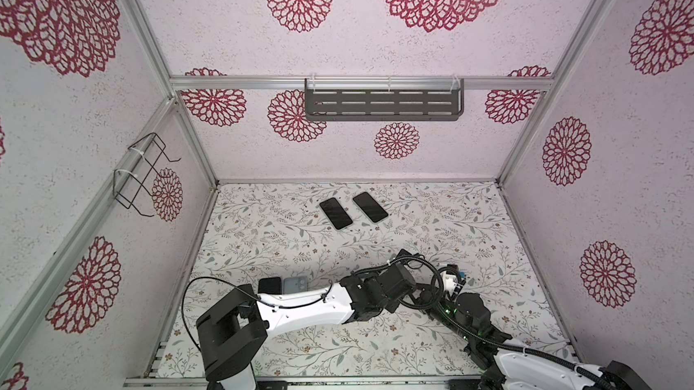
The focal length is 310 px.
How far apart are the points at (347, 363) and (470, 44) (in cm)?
95.4
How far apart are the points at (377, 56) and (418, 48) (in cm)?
12.0
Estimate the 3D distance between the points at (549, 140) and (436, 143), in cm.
36.3
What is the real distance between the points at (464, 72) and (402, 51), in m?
0.212
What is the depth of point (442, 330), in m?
0.872
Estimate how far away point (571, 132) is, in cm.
91.2
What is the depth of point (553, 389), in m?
0.523
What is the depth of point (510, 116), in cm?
106.6
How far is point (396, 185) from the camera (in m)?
1.231
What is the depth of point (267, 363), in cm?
81.1
